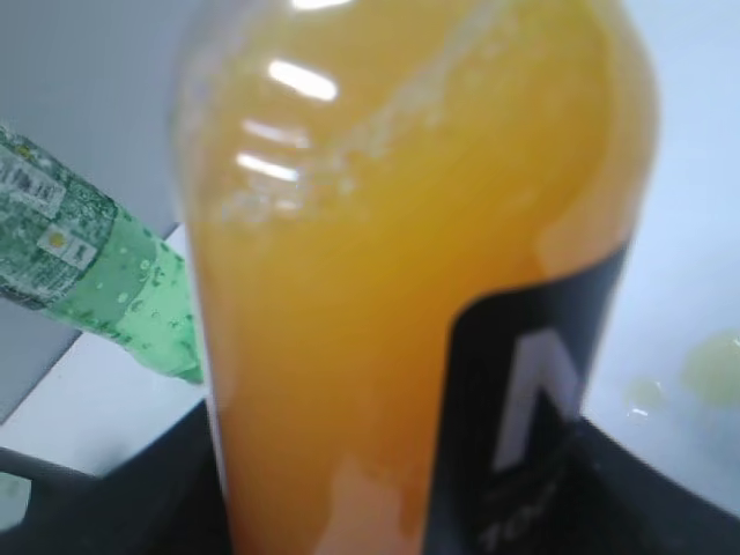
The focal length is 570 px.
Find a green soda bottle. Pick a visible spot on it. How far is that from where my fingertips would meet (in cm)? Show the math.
Where the fingertips would meet: pixel (383, 414), depth ≈ 12.0 cm
Green soda bottle: pixel (81, 263), depth ≈ 24.0 cm
Forward = object depth - fingertip depth = 24.0 - 12.0 = 12.0 cm
Right of the fingertips ≈ -12.5 cm
Down from the fingertips ≈ -3.1 cm
Straight-line distance = sqrt(forward^2 + right^2 + down^2) = sqrt(12.0^2 + (-12.5)^2 + (-3.1)^2) = 17.6 cm
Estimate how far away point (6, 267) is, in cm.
22.5
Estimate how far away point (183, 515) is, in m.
0.076
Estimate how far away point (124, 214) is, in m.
0.263
